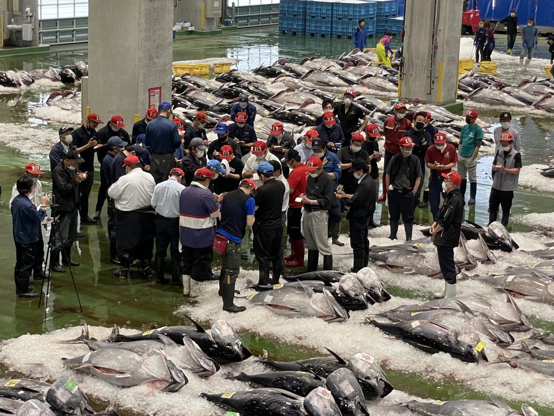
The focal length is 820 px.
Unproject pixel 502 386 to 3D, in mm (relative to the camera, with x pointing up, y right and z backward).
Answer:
(-1722, 2181, -7938)

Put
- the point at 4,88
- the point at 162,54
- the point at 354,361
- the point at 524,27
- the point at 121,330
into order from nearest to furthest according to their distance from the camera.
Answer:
1. the point at 354,361
2. the point at 121,330
3. the point at 162,54
4. the point at 4,88
5. the point at 524,27

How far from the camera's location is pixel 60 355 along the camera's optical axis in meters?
8.30

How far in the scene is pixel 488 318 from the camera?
902cm

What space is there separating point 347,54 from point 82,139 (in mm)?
22411

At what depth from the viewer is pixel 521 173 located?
16297mm

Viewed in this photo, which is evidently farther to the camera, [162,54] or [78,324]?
[162,54]

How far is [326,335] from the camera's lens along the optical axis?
352 inches

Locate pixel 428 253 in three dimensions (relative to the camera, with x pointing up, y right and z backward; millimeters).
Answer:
(-615, 2058, -11188)

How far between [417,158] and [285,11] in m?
30.9

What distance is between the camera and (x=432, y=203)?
13078 millimetres

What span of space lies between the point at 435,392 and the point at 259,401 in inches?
74.9

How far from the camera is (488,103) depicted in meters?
23.8

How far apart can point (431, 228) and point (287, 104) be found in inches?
479

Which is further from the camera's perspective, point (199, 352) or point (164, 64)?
point (164, 64)

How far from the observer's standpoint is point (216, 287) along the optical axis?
10.3 meters

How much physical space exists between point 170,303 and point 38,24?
2473 centimetres

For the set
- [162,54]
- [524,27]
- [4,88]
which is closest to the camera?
[162,54]

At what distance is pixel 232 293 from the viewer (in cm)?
959

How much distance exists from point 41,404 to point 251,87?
17.6m

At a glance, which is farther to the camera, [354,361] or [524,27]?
[524,27]

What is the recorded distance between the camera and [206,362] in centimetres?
800

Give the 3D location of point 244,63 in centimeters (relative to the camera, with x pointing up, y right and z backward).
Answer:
(548, -122, -3112)
